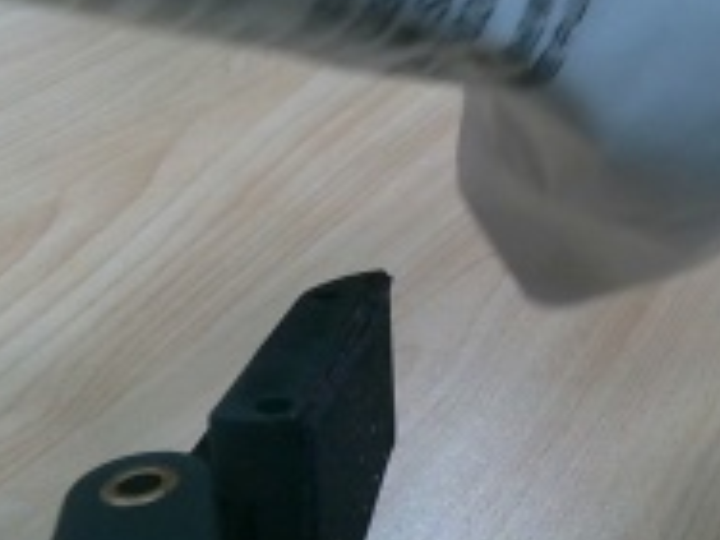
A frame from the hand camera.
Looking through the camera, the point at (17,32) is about 0.383m away.
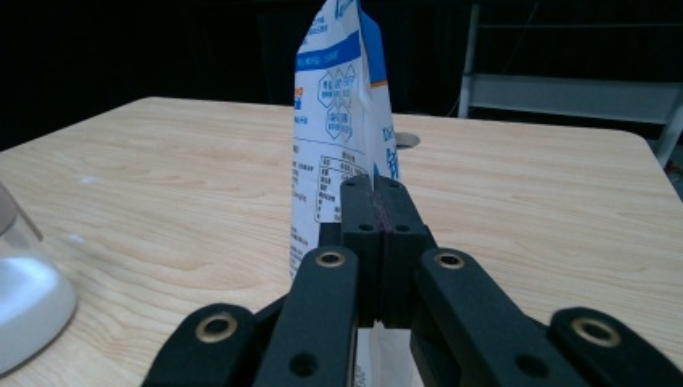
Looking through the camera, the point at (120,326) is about 0.222m away.
